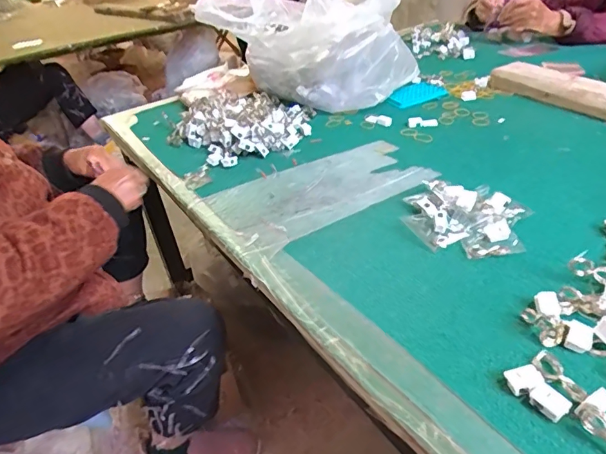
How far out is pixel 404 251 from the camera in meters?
0.597

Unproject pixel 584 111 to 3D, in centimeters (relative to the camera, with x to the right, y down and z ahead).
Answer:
(53.0, -21.7, 88.0)

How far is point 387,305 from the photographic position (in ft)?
1.734

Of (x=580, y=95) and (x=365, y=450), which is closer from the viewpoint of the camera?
(x=580, y=95)

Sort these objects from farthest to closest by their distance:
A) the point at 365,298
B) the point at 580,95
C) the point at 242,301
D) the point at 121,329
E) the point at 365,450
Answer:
the point at 242,301 → the point at 365,450 → the point at 580,95 → the point at 121,329 → the point at 365,298

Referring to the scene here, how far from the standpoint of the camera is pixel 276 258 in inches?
24.31

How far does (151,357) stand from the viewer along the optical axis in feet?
2.206

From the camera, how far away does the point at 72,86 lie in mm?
2085

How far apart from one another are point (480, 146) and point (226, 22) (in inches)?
23.22

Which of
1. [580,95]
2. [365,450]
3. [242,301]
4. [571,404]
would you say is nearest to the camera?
[571,404]

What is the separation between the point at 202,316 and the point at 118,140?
539 millimetres

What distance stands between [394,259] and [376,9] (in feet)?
1.720

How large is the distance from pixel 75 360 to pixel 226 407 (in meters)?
0.495

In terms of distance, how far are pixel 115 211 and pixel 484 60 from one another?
3.285 feet

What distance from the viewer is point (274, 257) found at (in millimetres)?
619

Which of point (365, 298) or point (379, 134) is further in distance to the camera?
point (379, 134)

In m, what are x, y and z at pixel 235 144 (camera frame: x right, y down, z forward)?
(-0.125, -0.154, 0.869)

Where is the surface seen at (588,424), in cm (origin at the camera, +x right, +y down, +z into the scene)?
(22.2, 15.3, 36.4)

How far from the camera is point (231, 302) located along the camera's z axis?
1142 millimetres

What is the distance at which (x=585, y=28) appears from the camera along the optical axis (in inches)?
48.67

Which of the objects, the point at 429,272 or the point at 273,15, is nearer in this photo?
the point at 429,272

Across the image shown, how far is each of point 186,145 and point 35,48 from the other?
1571 mm

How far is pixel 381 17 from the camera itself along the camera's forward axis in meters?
0.884
